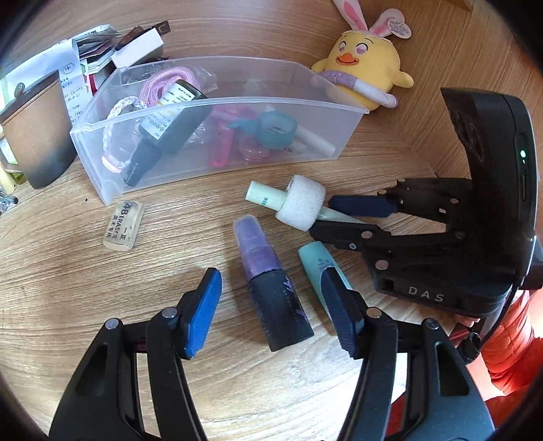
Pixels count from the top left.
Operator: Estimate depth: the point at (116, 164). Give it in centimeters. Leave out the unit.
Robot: 11.9
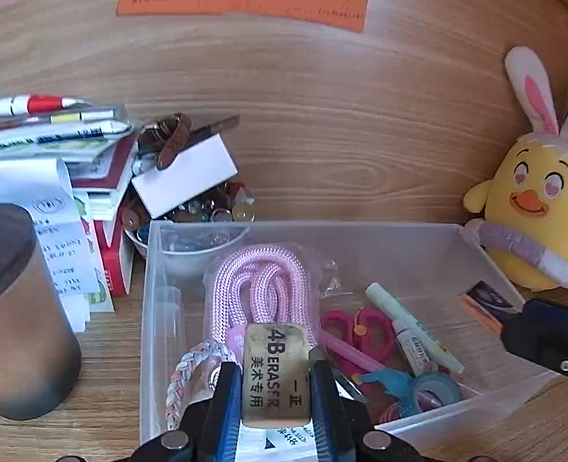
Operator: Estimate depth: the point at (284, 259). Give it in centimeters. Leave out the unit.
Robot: 23.7
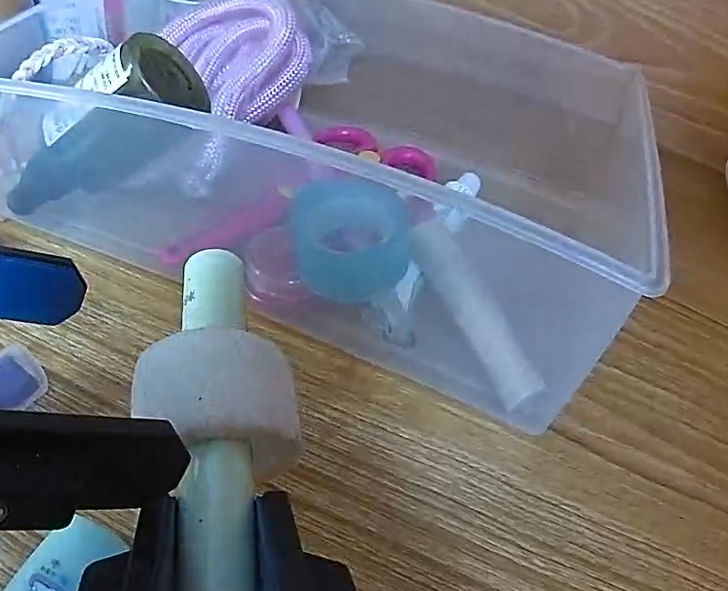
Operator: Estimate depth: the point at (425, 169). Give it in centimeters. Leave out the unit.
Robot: 27.2
